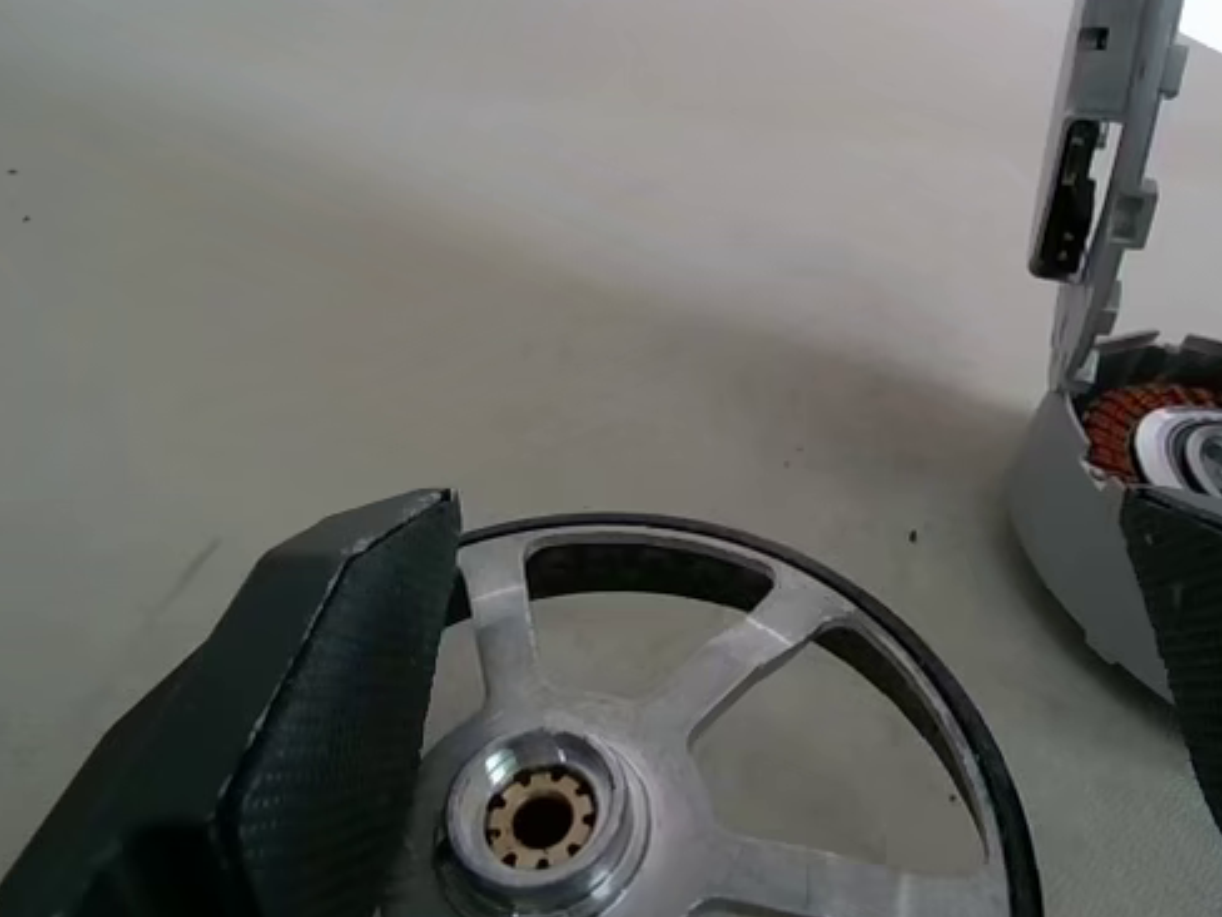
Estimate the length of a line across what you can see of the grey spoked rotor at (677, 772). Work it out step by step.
True size: about 5.6 cm
Edges: (421, 772), (1005, 772)
Size in the image = 1005 - 421 = 584 px
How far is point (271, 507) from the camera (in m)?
0.155
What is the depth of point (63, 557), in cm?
13.9
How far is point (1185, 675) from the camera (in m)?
0.092
